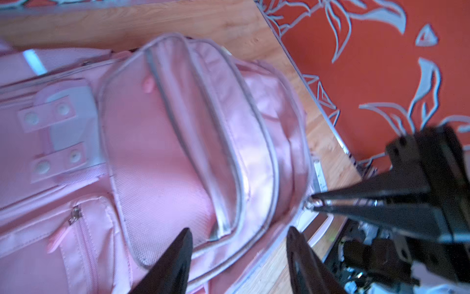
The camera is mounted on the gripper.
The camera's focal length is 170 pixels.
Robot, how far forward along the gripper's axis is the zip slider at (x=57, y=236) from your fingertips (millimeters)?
57 millimeters

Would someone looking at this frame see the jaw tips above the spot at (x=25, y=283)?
yes

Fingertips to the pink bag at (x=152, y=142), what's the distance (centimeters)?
14.0 centimeters

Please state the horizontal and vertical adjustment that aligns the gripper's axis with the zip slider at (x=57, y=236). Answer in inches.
7.6 inches to the left, then 3.0 inches down

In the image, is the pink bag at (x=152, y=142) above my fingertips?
yes

